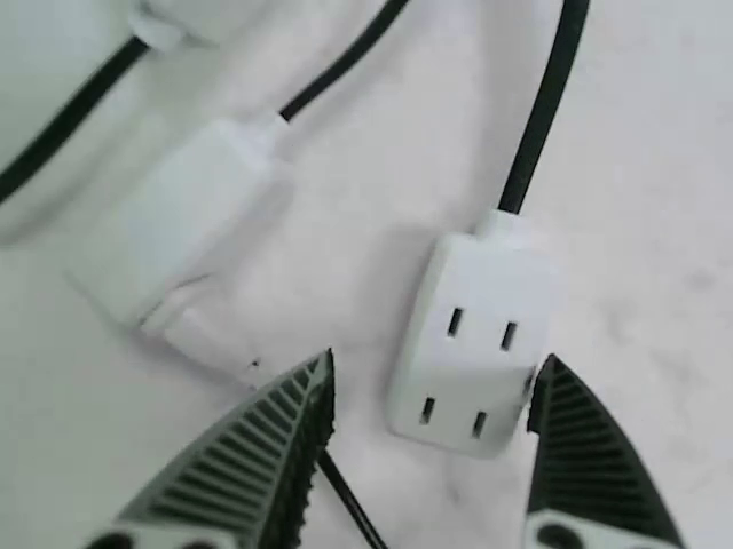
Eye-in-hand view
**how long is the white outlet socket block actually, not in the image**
58 millimetres.

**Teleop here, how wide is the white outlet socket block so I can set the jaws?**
31 millimetres.

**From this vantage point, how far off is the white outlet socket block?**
120 millimetres.

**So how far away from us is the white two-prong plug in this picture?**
118 millimetres.

